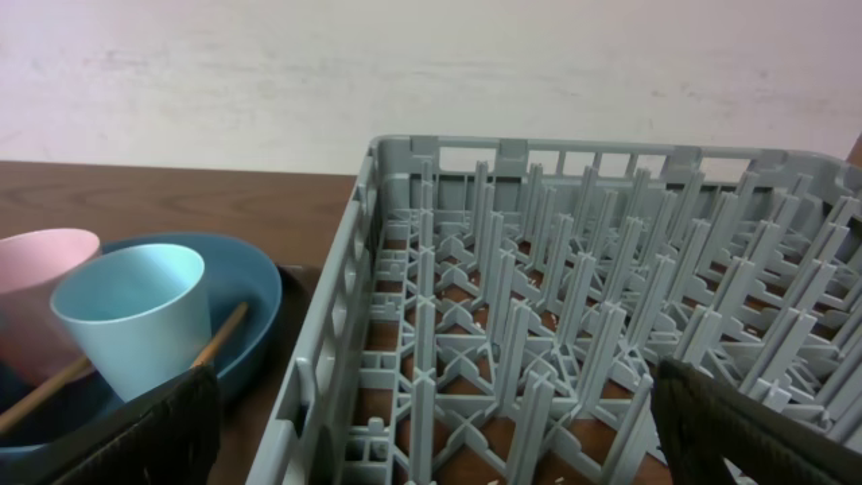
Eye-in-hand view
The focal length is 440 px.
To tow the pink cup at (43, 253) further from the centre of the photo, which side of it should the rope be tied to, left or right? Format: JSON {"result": "left"}
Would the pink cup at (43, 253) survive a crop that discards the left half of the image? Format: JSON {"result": "no"}
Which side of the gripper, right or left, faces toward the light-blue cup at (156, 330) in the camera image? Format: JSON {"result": "left"}
